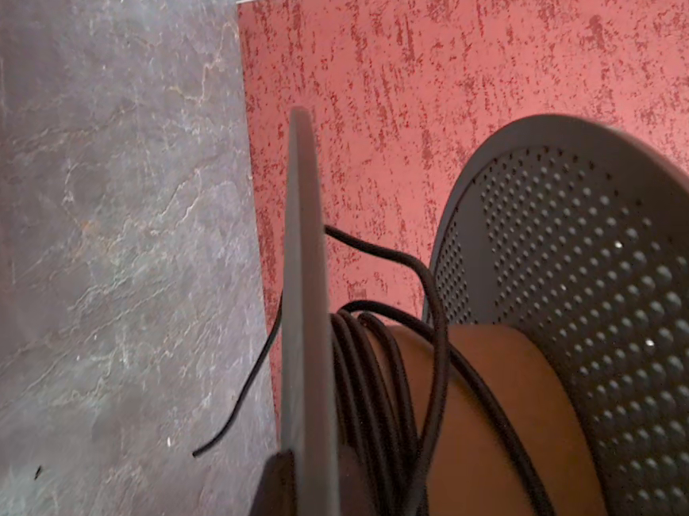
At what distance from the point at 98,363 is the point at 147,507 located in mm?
102

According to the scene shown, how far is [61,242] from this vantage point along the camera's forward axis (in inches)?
10.79

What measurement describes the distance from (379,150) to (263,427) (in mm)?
340

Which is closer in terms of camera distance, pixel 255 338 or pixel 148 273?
pixel 148 273

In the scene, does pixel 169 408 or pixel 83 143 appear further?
pixel 169 408

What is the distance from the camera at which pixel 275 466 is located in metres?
0.091

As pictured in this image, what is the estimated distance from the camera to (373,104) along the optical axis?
690mm

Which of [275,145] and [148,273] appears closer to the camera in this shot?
[148,273]

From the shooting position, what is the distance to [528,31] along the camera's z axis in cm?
66.4

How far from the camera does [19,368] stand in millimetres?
242

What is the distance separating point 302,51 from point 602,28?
0.379m

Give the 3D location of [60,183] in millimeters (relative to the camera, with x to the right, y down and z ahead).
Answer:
(-153, -38, 275)

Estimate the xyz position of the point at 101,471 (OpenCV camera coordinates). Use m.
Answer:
(-0.134, 0.107, 0.303)

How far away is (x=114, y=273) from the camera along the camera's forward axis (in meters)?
0.326

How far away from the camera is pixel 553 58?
663mm

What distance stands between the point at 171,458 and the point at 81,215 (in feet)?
0.593

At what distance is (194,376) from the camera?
43.2 cm
